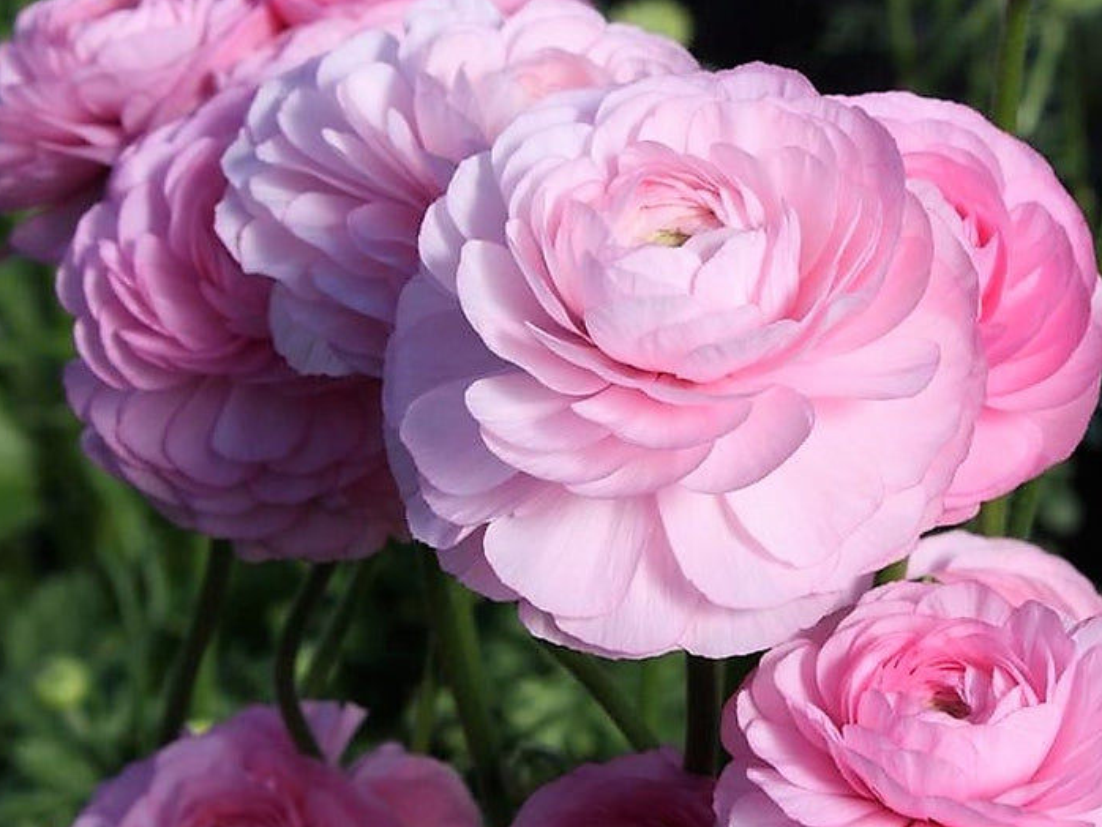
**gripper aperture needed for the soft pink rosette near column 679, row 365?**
0.081 m

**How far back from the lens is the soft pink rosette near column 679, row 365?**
0.419 m

